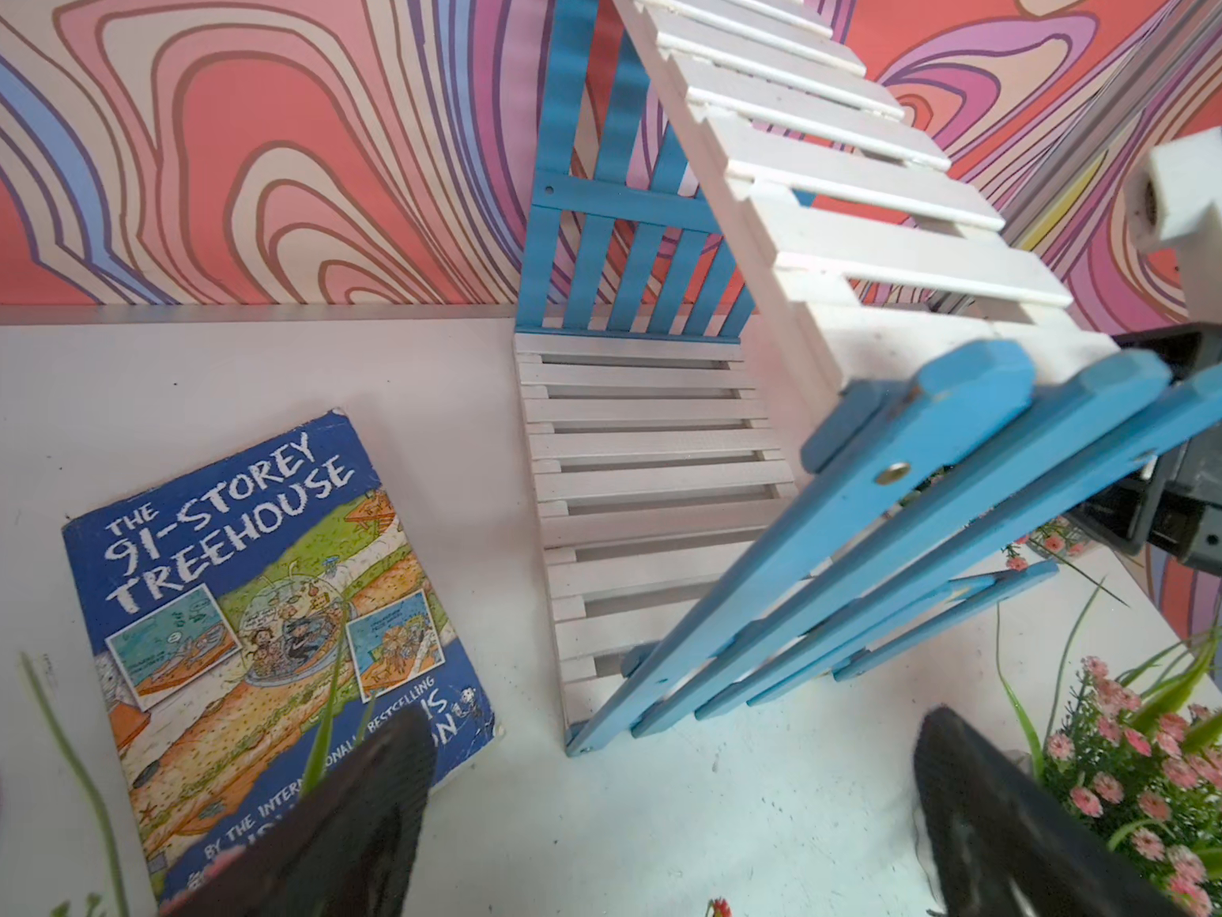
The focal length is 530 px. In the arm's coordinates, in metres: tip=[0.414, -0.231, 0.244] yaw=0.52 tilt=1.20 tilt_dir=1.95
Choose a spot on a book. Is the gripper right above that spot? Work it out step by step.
Book: pixel (261, 591)
Where the gripper would land: (509, 850)
Error right in the image ≈ -0.140 m
Error up in the image ≈ 0.092 m
Image right, in the arm's axes = (cos(yaw), sin(yaw)) = (cos(0.52), sin(0.52)) = (0.868, 0.497)
Image up, in the arm's axes = (-sin(yaw), cos(yaw)) = (-0.497, 0.868)
Move = error right × image right + error up × image up = -0.140 × (0.868, 0.497) + 0.092 × (-0.497, 0.868) = (-0.167, 0.010) m
Target = tip + move = (0.414, -0.231) + (-0.167, 0.010) = (0.247, -0.221) m
Length of the move = √((-0.167)² + 0.010²) = 0.167 m
Lined up (within 0.02 m)? 0.167 ≥ 0.02, so no
